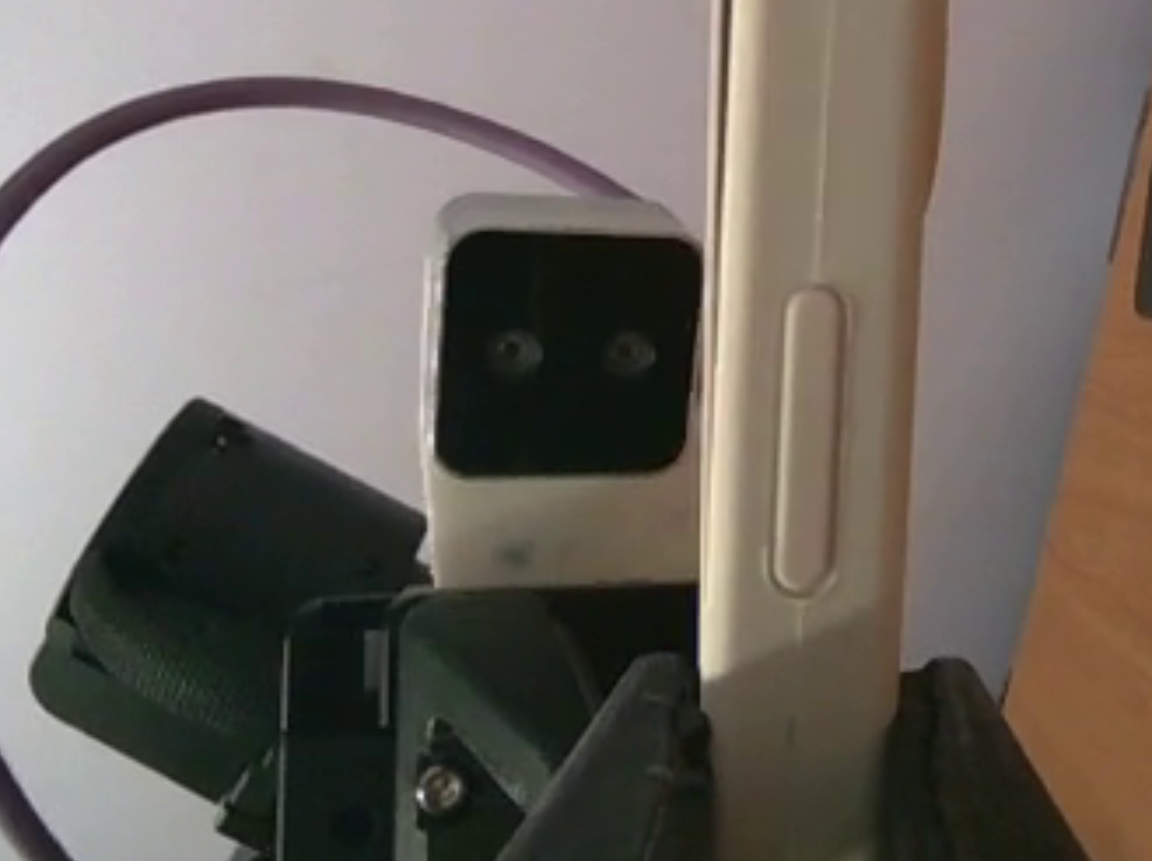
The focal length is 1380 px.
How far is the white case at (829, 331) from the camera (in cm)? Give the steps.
Actual size ≈ 1.2 cm
Edge pixels: (708, 326), (914, 335)
Size in the image = sqrt((914 - 708)^2 + (335 - 326)^2) = 206 px
Depth = focal length * actual size / size in the image = 1380 * 1.2 / 206 = 8.0 cm
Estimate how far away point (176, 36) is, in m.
0.63
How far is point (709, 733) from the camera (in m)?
0.08
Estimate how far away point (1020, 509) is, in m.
0.68
